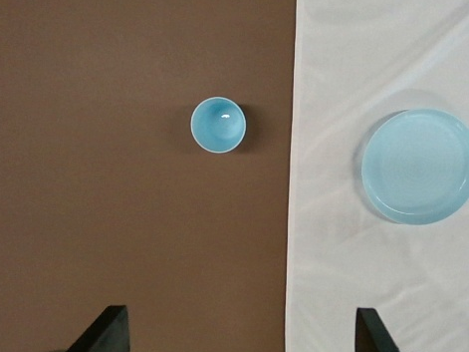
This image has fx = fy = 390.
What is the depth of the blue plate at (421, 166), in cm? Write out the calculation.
Physical span ≈ 18.6 cm
Edges: (420, 109), (420, 224)
Span in the image = 224 - 109 = 115 px
Depth = focal length * physical span / span in the image = 390 * 18.6 / 115 = 63.1 cm
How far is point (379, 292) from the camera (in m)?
0.66
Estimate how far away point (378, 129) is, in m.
0.60
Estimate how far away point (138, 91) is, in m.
0.61
